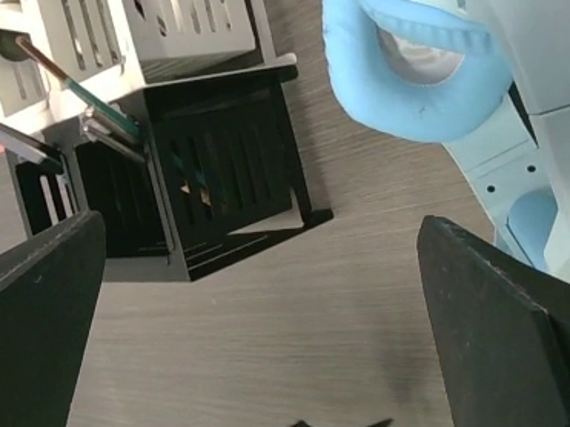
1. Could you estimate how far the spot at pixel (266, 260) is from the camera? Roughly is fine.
That's 48 cm.
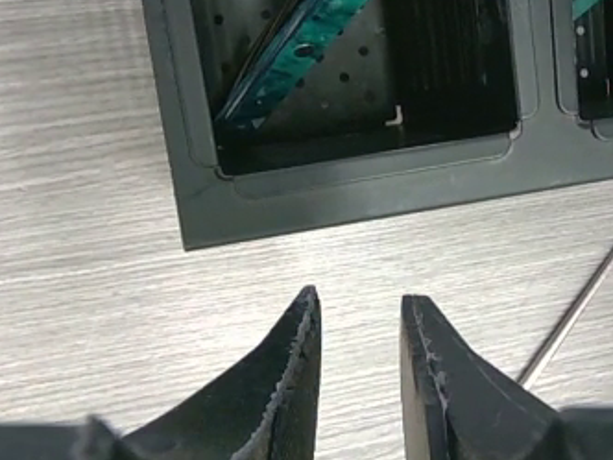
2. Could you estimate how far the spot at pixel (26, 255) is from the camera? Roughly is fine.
That's 29 cm.
